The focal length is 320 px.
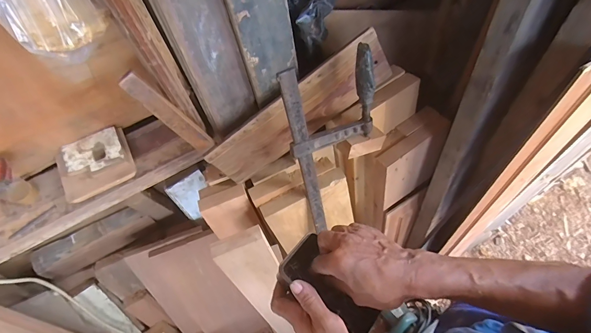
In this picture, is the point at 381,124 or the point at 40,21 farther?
the point at 381,124

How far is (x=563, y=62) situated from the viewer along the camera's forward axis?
0.498m

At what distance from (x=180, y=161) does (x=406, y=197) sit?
1.894 feet

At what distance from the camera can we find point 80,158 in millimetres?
678

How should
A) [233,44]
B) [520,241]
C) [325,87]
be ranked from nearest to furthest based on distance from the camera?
[233,44] < [325,87] < [520,241]

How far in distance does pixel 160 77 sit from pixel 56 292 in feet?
2.446

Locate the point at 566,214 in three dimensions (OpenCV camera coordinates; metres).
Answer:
(1.209, 0.213, 1.430)

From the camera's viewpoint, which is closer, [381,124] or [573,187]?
[381,124]

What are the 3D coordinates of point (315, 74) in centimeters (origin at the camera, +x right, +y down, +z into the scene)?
(3.7, -17.2, 59.9)

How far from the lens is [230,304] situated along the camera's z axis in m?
1.104

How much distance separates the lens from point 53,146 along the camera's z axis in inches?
27.00

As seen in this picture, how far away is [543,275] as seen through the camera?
34.3 centimetres

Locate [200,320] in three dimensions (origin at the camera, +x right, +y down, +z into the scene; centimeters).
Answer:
(-33.0, 53.1, 111.0)

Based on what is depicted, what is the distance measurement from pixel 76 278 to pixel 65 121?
0.591m

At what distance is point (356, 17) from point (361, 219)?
0.568 meters

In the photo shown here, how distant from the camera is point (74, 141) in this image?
2.268 feet

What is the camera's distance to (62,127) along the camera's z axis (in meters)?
0.656

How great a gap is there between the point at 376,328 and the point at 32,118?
1.213 metres

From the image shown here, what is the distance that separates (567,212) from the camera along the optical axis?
143.4 cm

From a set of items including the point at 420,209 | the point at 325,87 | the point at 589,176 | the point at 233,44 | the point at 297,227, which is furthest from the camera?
the point at 589,176

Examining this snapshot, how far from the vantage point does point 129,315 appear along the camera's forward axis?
3.625 feet

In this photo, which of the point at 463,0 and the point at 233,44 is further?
the point at 463,0

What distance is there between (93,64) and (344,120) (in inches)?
18.98
